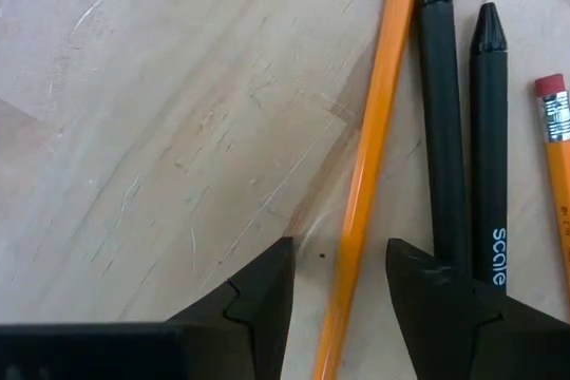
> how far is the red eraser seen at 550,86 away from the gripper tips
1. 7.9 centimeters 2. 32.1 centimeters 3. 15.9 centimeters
1.
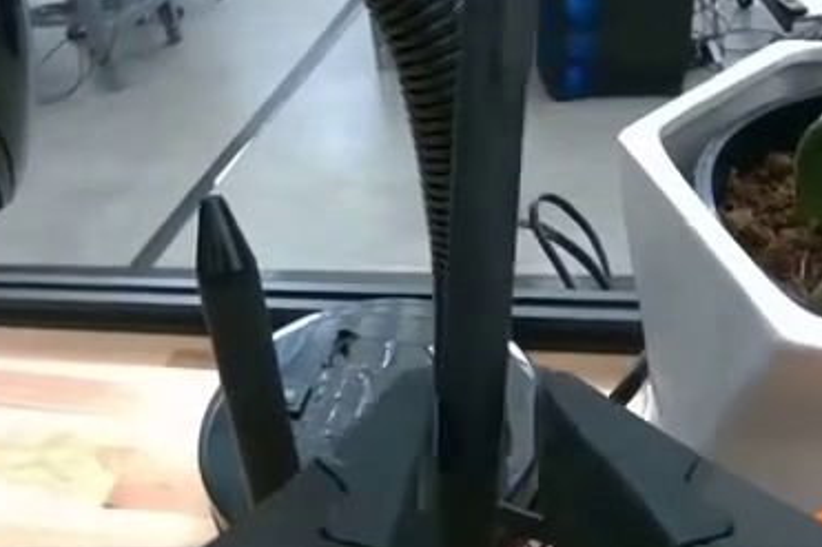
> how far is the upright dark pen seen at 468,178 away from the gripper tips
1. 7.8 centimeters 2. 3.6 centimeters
2.
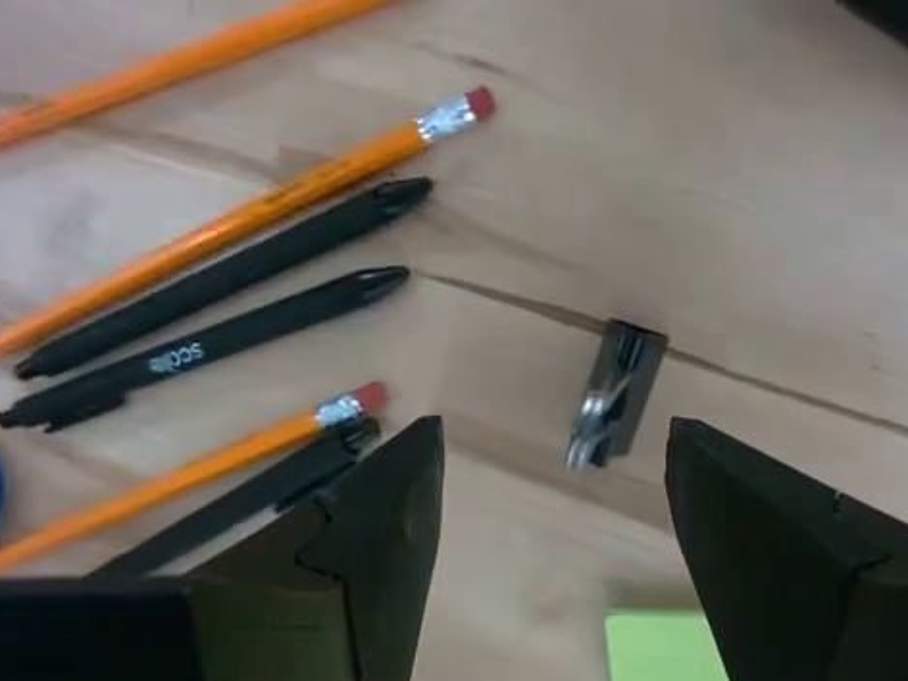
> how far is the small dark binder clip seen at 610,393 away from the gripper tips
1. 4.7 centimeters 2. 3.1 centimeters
1.
